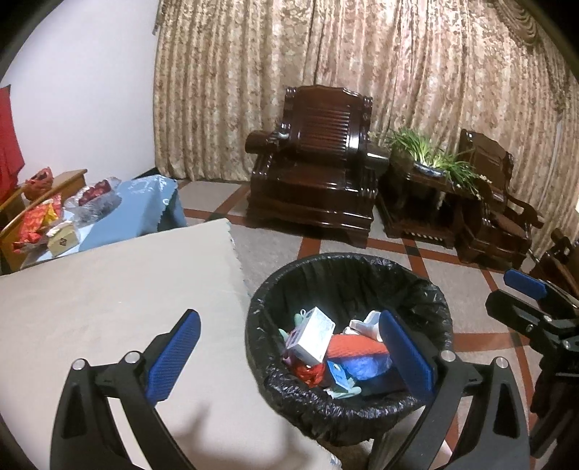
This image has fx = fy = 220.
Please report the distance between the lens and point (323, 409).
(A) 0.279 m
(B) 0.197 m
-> B
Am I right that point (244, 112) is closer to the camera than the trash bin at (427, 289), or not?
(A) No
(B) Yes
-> A
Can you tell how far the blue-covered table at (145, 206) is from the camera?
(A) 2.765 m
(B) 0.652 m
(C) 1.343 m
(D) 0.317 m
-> B
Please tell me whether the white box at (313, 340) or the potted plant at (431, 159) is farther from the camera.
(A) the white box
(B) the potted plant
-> B
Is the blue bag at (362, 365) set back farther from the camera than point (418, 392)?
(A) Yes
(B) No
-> A
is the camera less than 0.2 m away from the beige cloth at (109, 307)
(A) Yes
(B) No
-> B
